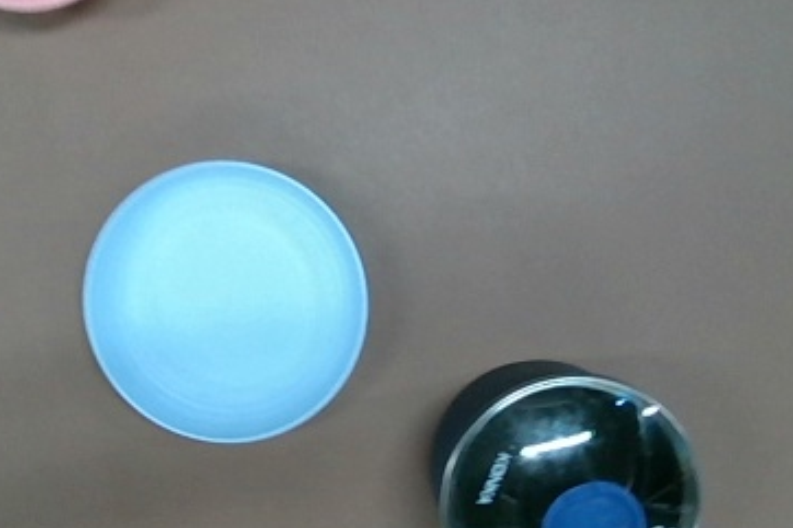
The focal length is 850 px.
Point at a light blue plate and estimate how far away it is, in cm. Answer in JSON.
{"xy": [224, 294], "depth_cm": 61.1}
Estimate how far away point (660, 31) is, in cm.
59.5
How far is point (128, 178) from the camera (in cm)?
60.9
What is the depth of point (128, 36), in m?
0.596
